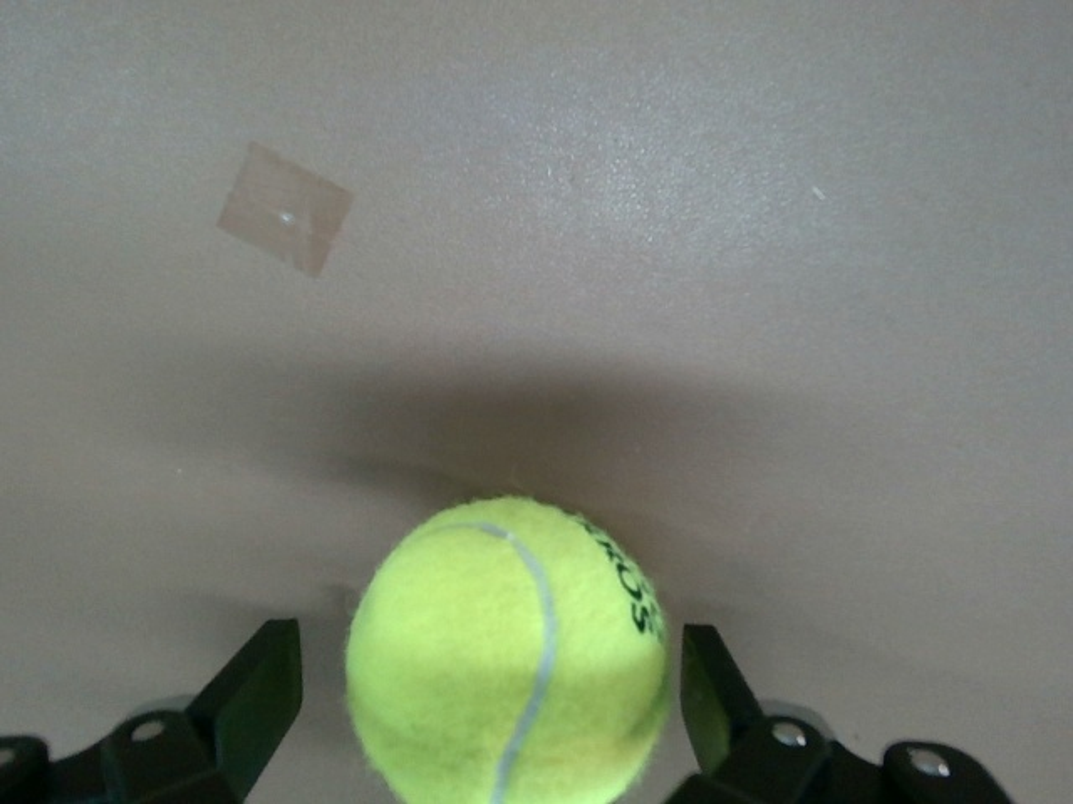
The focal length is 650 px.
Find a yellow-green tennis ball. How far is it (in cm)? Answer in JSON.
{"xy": [508, 660], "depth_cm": 11.8}
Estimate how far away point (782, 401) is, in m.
0.155
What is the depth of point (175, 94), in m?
0.156
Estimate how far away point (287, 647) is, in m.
0.144
